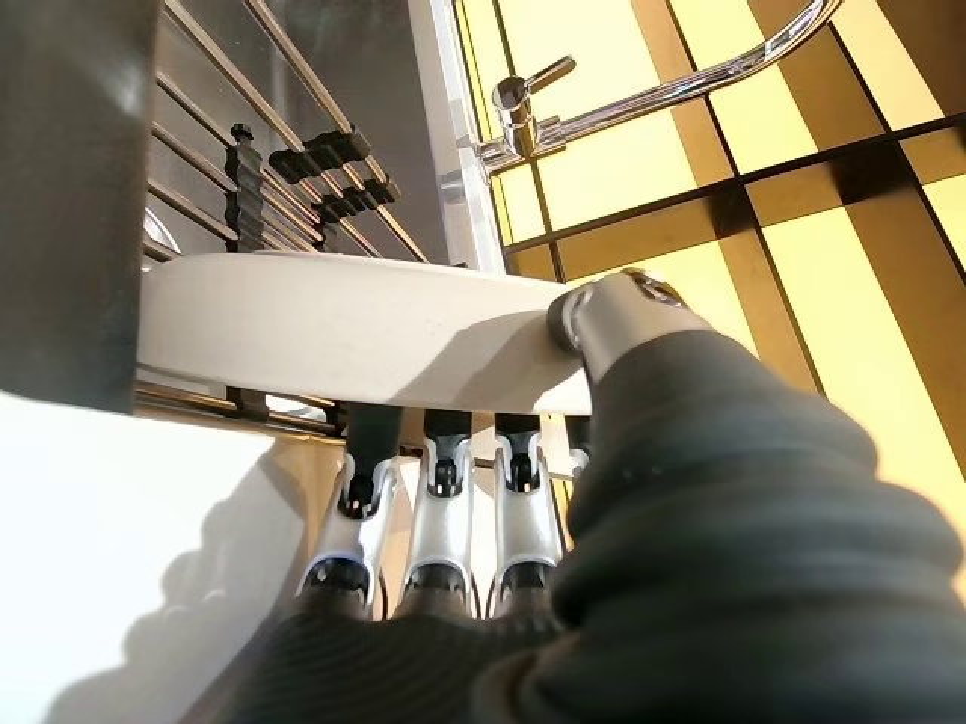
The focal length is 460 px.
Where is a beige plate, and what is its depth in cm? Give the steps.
Location: (343, 328)
Edge pixels: (361, 400), (374, 260)
Apparent span = √((374 − 361)² + (400 − 260)²) = 141 px
True span ≈ 3.1 cm
Depth = focal length × true span / apparent span = 460 × 3.1 / 141 = 10.1 cm
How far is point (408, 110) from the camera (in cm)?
54.7
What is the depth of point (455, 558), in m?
0.122
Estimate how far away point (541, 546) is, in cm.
12.0
